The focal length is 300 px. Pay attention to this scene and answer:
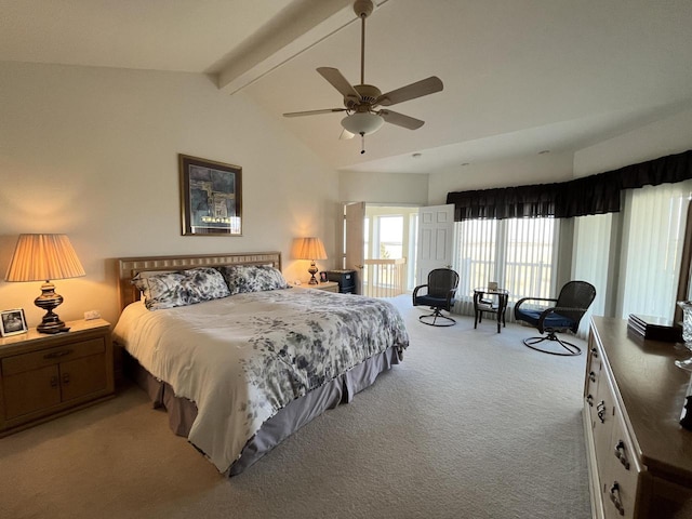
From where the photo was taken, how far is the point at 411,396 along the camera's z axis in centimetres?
267

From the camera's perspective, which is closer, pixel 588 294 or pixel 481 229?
pixel 588 294

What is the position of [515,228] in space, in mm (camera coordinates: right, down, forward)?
(2738, -499, 4879)

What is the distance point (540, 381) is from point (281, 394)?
2.55 meters

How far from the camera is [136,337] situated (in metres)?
2.54

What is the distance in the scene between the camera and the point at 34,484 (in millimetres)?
1695

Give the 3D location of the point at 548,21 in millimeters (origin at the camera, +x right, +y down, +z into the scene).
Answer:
(1513, -1779, 2250)

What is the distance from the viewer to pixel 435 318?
16.4ft

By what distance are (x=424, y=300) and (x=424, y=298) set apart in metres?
0.02

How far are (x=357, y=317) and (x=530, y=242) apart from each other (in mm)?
3591

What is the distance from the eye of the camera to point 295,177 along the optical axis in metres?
4.81

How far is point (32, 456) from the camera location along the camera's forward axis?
6.25ft

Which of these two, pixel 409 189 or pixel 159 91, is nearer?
pixel 159 91

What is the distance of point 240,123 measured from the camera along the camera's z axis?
401 cm

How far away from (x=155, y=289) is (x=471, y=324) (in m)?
4.36

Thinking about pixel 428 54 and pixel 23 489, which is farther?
pixel 428 54

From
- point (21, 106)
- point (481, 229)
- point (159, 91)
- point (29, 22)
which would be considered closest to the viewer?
point (29, 22)

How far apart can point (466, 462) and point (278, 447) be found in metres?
1.22

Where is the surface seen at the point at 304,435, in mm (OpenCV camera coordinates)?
(-296, 1250, 2145)

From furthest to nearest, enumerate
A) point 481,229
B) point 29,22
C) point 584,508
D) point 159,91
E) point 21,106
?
point 481,229 > point 159,91 > point 21,106 > point 29,22 > point 584,508

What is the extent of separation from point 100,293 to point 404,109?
12.3ft

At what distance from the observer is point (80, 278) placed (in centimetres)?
281

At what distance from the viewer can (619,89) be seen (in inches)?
104
